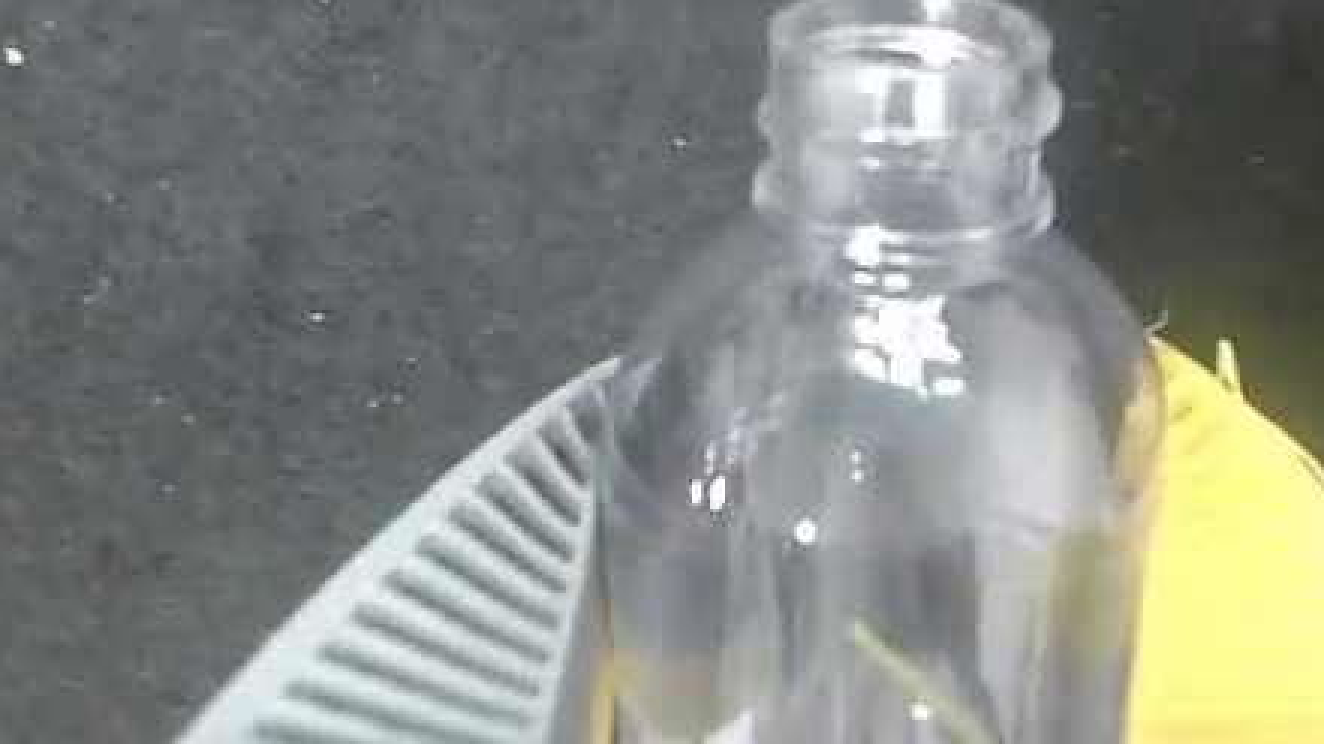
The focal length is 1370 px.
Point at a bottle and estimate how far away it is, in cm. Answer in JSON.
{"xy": [886, 411], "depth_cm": 9.9}
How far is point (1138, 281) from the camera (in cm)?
14.3
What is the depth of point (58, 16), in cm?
13.7
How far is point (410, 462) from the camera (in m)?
0.154
